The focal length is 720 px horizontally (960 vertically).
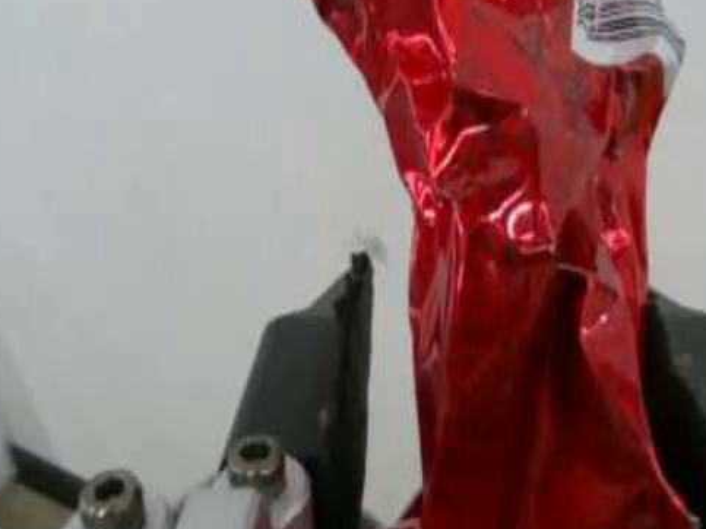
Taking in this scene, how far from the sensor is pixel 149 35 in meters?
0.676

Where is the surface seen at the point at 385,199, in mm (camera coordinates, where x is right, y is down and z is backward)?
(28, -40, -592)

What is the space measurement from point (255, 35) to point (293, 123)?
6.1 centimetres

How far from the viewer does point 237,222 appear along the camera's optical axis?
0.700 metres

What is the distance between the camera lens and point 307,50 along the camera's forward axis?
583 millimetres

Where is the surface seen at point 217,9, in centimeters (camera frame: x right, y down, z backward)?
(-11.1, -16.0, -62.1)

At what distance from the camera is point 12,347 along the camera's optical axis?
3.386 feet

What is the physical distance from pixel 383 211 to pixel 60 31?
14.66 inches

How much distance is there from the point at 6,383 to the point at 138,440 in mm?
265

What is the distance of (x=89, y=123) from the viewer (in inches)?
30.27

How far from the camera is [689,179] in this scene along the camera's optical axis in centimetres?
44.3

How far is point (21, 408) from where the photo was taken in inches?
42.67

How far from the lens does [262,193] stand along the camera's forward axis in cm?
66.7

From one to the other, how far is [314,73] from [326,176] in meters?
0.066

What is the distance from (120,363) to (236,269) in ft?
0.846

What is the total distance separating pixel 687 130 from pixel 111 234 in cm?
60.9

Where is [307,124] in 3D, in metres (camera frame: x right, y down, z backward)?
(-0.036, -0.087, -0.608)

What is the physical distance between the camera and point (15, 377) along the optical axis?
1.057m
